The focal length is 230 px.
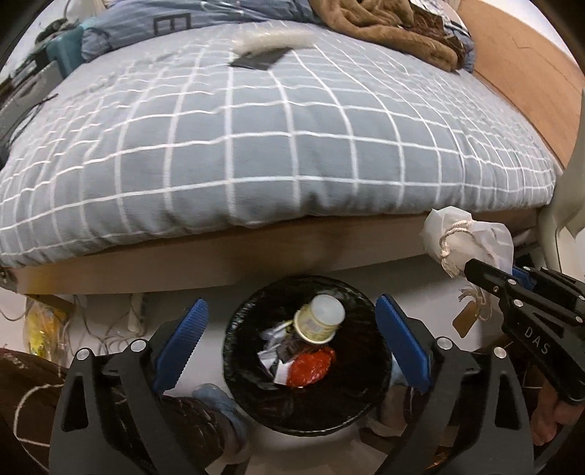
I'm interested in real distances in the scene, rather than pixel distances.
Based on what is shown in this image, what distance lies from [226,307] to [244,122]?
0.53 m

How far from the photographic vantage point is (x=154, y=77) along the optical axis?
0.20 metres

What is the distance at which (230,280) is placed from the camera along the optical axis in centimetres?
34.4

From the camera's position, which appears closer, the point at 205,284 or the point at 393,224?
the point at 393,224

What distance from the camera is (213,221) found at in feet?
0.54

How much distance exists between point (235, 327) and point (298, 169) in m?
0.27

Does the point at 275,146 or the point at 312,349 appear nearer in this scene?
the point at 275,146

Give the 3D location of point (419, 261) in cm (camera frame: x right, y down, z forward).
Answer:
(45.8, 7.4, 70.5)

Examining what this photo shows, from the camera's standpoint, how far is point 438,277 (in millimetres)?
682

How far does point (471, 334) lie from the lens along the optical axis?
0.60m

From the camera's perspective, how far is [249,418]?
0.46m

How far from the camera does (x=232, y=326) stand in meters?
0.33

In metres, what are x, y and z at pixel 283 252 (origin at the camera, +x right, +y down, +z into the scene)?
(-0.008, 0.015, 0.279)

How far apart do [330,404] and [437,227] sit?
1.197ft

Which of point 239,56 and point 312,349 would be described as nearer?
point 239,56

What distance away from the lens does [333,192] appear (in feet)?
0.56

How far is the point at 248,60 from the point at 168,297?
2.034 ft
